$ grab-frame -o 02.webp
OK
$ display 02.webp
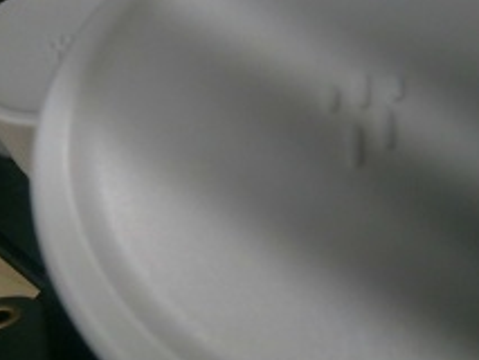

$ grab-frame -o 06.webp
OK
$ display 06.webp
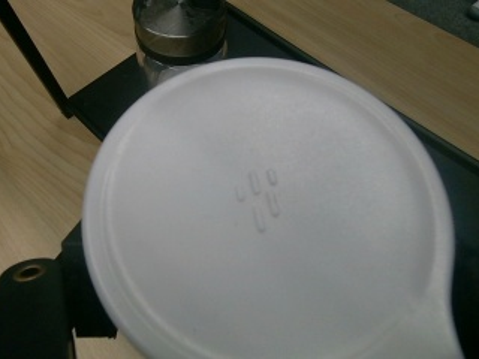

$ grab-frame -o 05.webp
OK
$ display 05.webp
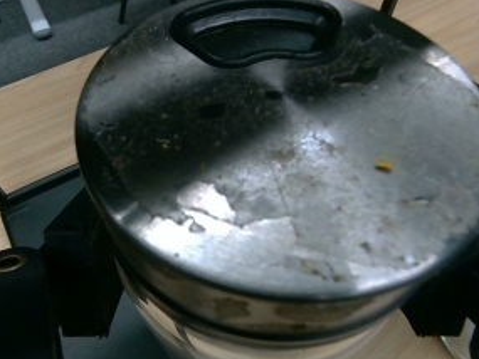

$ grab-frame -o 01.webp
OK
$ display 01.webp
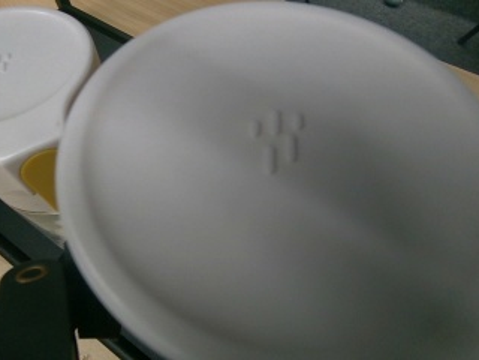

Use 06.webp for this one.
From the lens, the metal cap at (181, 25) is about 17.5 cm away.
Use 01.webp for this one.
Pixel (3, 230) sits 19.9 cm from the camera.
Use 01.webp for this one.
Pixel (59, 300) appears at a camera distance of 6.3 cm.
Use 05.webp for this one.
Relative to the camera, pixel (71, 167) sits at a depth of 26.9 cm.
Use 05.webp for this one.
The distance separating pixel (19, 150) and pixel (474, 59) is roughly 44.3 cm.
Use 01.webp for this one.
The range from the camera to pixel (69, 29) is 10.6 cm.
